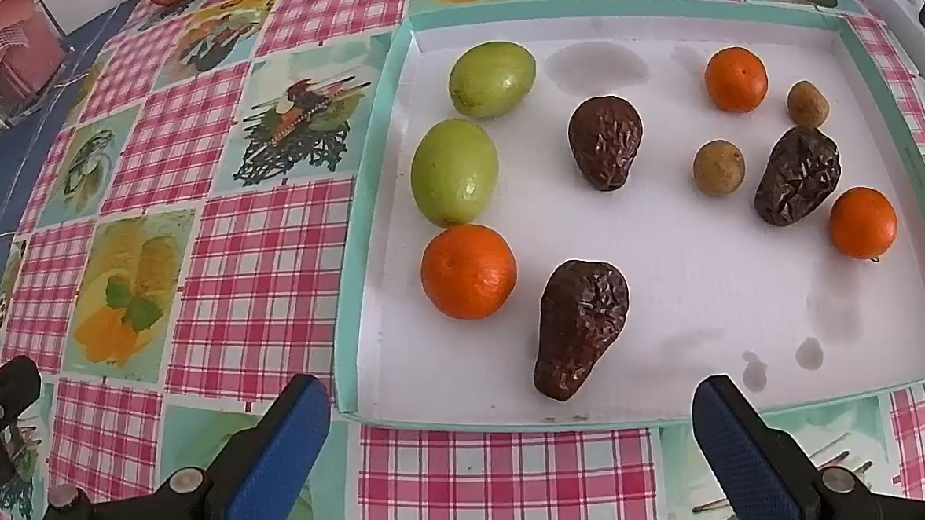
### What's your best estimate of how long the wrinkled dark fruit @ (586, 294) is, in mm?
49 mm end to end.

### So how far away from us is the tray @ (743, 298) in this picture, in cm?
The camera is 19 cm from the tray @ (743, 298).

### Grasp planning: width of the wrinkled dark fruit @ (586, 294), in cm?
I'd estimate 3 cm.

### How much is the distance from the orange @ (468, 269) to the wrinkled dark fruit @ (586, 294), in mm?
Approximately 44 mm.

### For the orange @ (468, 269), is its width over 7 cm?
no

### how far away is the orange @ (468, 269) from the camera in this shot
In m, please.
0.18 m.

